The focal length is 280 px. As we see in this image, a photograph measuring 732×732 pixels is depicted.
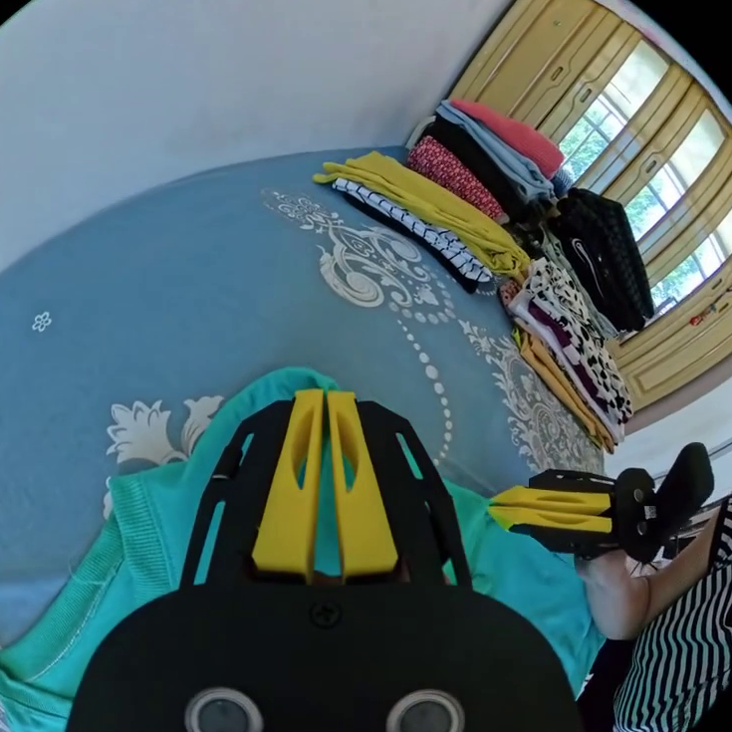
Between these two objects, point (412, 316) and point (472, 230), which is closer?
point (412, 316)

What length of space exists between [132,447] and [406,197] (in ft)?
2.067

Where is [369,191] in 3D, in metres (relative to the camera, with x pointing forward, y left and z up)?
(0.545, -0.019, 0.374)

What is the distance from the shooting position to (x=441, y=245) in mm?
577

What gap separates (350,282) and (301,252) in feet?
0.289

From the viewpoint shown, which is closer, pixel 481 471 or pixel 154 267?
pixel 154 267

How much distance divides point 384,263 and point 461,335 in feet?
0.609

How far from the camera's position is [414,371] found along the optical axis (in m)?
0.381

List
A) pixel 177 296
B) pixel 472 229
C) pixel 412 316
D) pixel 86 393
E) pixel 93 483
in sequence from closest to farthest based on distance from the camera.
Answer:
1. pixel 93 483
2. pixel 86 393
3. pixel 177 296
4. pixel 412 316
5. pixel 472 229

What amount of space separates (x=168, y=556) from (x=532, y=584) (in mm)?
425

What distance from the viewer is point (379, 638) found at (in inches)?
1.46

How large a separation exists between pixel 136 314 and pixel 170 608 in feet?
0.994

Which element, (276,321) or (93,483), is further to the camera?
(276,321)

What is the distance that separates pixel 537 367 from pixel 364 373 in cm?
43.8

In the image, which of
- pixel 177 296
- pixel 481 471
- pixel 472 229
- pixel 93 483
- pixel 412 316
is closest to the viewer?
pixel 93 483

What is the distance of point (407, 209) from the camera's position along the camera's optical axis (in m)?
0.556

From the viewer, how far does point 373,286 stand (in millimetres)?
440

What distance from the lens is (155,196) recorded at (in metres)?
0.332

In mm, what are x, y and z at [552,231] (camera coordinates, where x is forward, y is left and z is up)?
(878, -710, 517)

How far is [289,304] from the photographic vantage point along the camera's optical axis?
1.110 feet

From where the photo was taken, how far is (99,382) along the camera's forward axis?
180 mm

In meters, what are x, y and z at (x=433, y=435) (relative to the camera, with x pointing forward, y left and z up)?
(0.339, -0.086, -0.085)

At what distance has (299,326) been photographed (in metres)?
0.328
